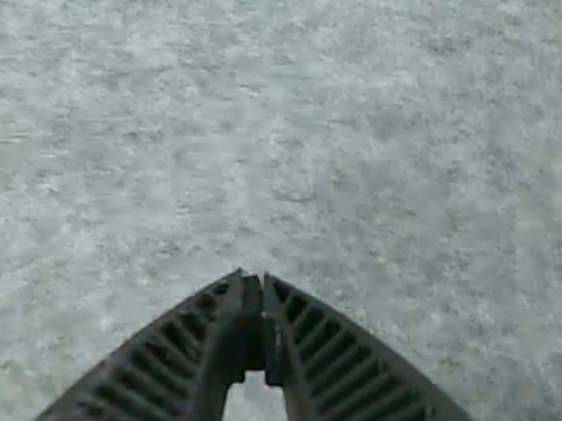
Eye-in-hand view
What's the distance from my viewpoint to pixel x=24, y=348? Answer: It's 18.1cm away.
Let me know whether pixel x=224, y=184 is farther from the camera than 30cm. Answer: No
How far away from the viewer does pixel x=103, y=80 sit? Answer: Its depth is about 20.2cm.
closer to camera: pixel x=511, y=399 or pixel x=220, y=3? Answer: It's pixel x=511, y=399.
